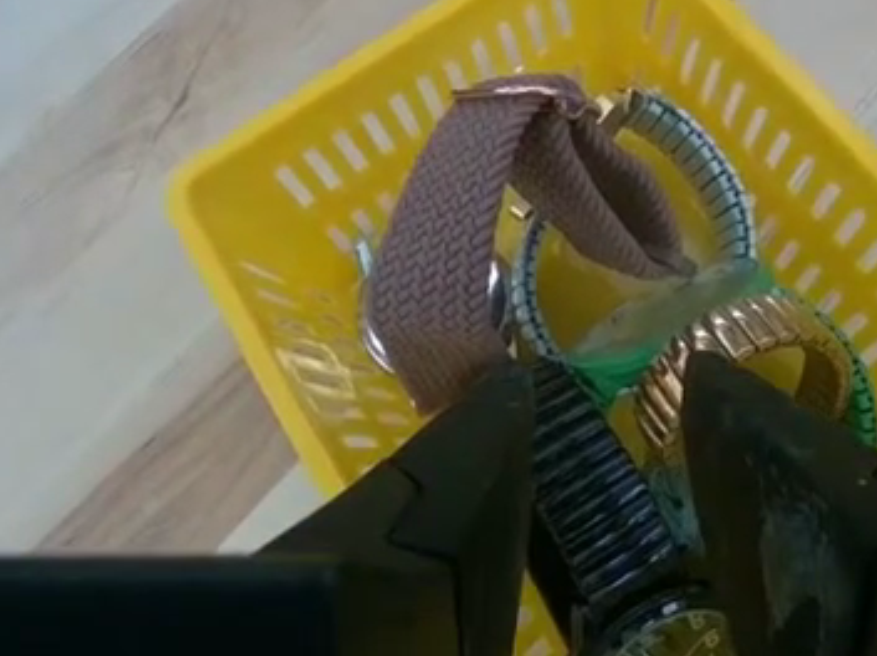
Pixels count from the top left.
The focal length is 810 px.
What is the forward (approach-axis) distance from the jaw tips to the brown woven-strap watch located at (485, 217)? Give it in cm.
about 3 cm
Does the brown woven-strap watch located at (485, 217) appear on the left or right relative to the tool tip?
left
